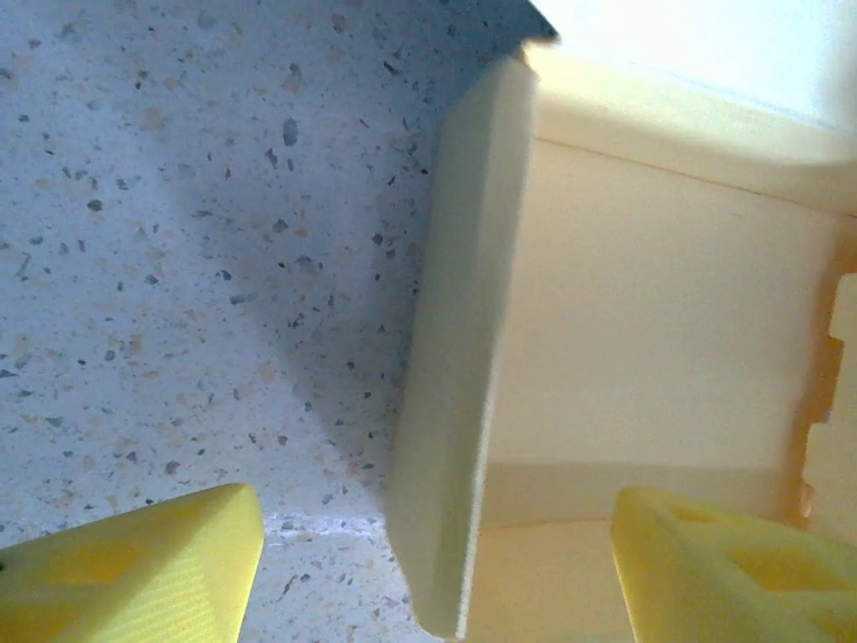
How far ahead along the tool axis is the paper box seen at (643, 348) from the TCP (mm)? approx. 61 mm
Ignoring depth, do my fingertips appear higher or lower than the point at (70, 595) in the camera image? higher
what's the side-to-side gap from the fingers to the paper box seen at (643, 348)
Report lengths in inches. 2.3 in right
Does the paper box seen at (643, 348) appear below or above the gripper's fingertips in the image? above
